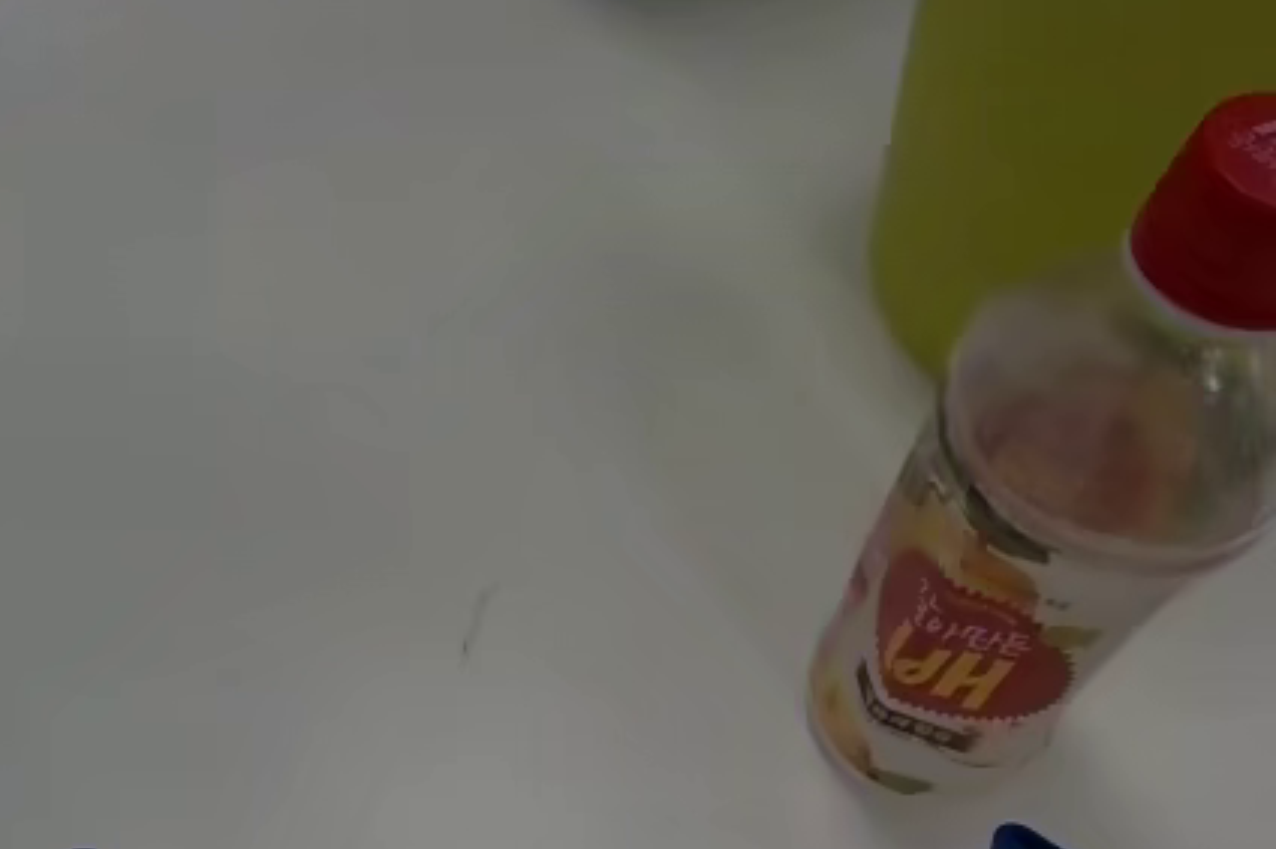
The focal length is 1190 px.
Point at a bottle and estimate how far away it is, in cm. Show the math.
Location: (1072, 459)
Edges: (963, 334), (1199, 574)
Size in pixels = sqrt((1199 - 963)^2 + (574 - 334)^2) = 337 px
Physical size: about 6.2 cm
Distance from the camera = focal length * physical size / size in pixels = 1190 * 6.2 / 337 = 21.9 cm
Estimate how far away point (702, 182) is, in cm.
46.6
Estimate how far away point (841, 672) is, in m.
0.319
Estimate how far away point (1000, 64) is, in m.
0.316
